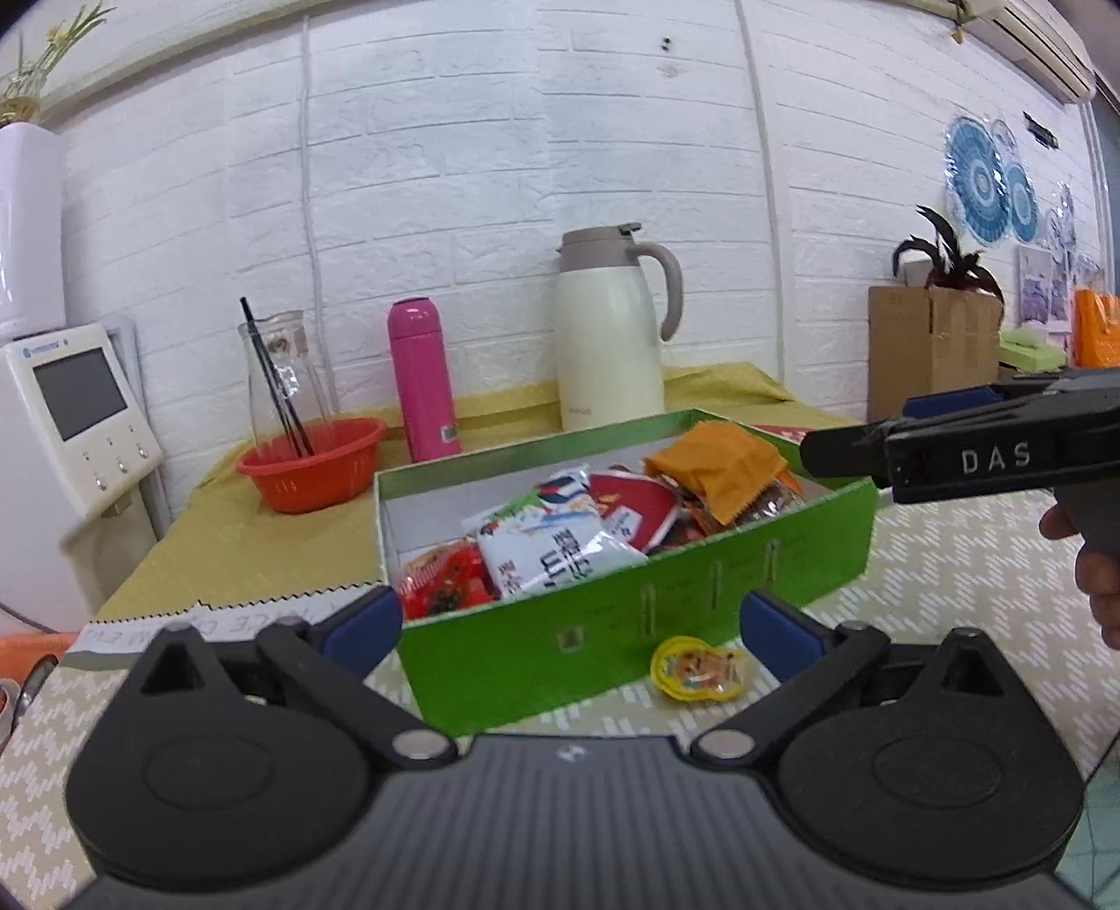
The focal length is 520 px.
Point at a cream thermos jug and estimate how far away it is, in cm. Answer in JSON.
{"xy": [610, 337], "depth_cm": 58.4}
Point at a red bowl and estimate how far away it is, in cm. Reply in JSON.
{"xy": [312, 466], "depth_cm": 47.1}
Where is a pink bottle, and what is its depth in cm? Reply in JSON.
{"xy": [422, 379], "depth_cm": 57.0}
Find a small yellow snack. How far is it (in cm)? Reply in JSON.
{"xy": [697, 676], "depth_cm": 22.0}
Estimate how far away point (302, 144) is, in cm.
51.1
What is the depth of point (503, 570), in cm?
23.9
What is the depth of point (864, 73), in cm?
66.6
